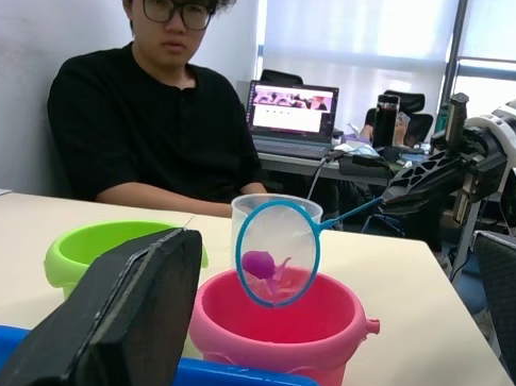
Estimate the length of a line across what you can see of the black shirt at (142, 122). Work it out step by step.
Actual span ≈ 45.2 cm
Opposite edges: (50, 121), (245, 124)
Apparent span = √((245 − 50)² + (124 − 121)²) = 195 px
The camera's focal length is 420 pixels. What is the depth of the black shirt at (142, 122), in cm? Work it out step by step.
Depth = focal length × actual span ÷ apparent span = 420 × 45.2 ÷ 195 = 97.4 cm
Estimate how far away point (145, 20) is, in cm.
86.2
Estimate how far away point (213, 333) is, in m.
0.249
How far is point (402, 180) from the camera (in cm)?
34.9
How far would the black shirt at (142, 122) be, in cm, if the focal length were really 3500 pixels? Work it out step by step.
Depth = focal length × actual span ÷ apparent span = 3500 × 45.2 ÷ 195 = 811.3 cm
